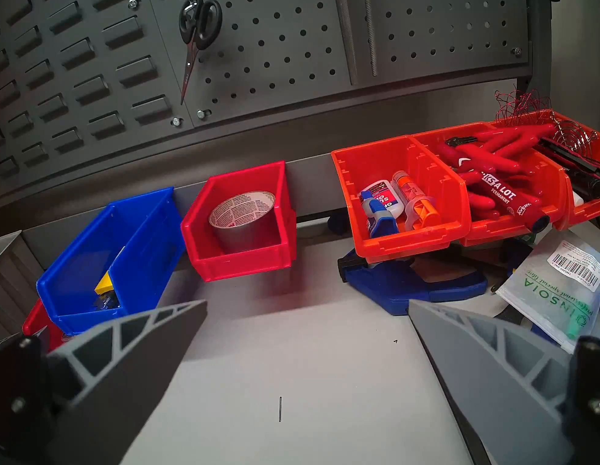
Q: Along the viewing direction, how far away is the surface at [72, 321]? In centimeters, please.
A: 28.0 cm.
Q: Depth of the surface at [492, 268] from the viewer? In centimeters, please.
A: 33.7 cm.
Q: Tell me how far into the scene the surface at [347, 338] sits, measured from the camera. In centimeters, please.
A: 32.7 cm.
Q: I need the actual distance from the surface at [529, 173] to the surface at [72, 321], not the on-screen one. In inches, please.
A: 18.6 in.
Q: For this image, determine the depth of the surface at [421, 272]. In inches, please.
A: 14.6 in.
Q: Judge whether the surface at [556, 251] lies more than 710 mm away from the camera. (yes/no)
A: No.
